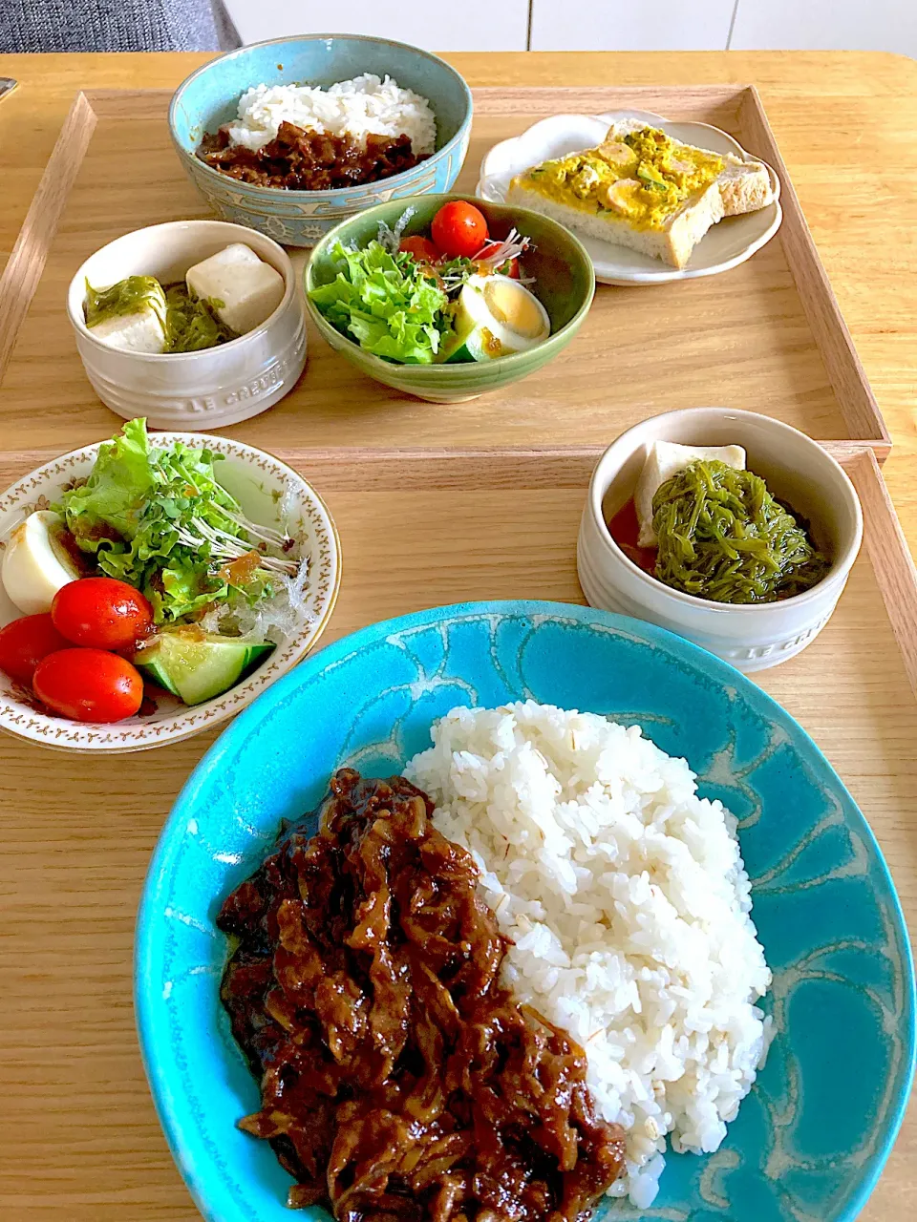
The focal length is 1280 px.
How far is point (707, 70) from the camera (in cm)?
79.4
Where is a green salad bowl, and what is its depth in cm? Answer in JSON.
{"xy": [538, 263], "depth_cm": 63.4}
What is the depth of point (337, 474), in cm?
57.7
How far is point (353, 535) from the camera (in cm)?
56.5
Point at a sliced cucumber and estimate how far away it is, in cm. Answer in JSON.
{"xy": [199, 663], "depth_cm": 49.2}
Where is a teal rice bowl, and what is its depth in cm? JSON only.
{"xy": [323, 71], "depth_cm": 73.0}
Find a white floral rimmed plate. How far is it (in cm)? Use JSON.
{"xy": [618, 257], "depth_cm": 67.0}
